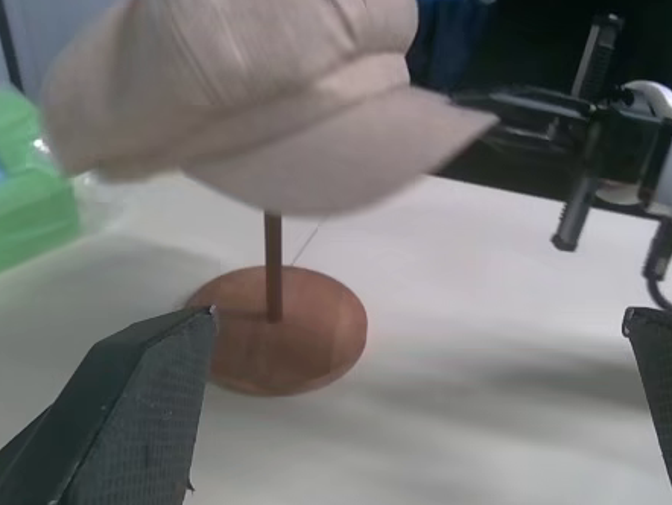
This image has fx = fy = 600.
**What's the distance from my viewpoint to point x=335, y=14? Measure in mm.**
268 mm from the camera.

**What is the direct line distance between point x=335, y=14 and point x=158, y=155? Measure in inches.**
About 4.2 in.

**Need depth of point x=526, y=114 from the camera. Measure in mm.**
That's 300 mm.

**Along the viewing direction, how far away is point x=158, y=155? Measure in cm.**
29.9 cm, roughly.

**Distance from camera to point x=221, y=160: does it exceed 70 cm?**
no

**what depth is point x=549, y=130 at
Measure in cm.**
30.2 cm from the camera.

